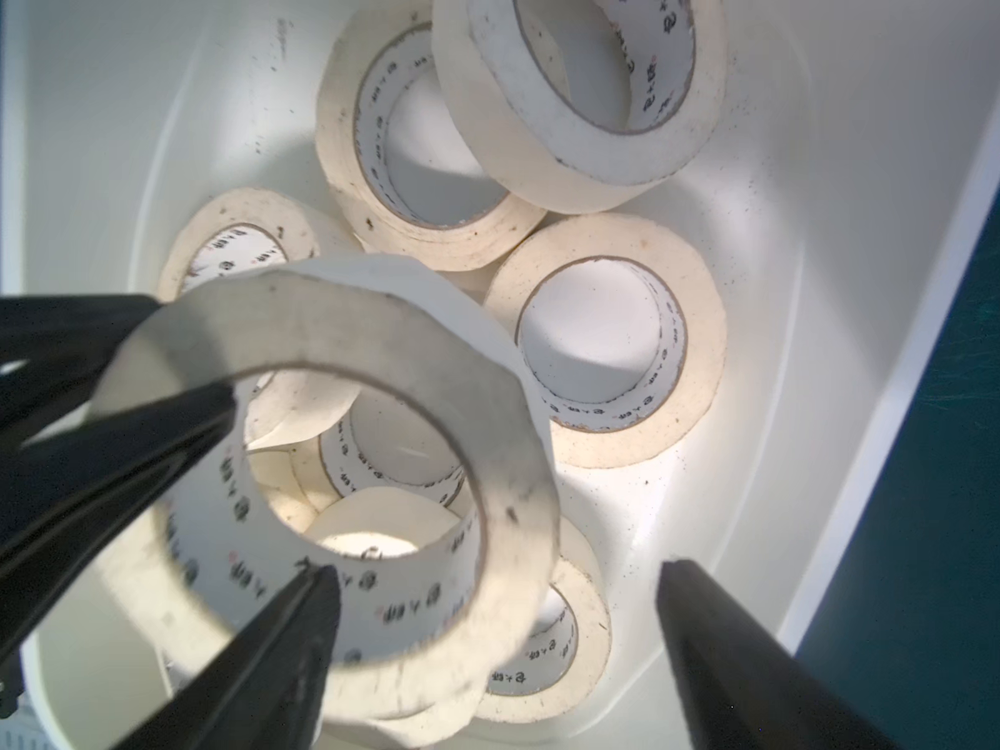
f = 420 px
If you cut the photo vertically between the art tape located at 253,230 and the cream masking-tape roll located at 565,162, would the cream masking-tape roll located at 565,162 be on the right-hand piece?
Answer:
yes
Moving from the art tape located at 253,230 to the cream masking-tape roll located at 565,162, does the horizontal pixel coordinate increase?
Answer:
yes
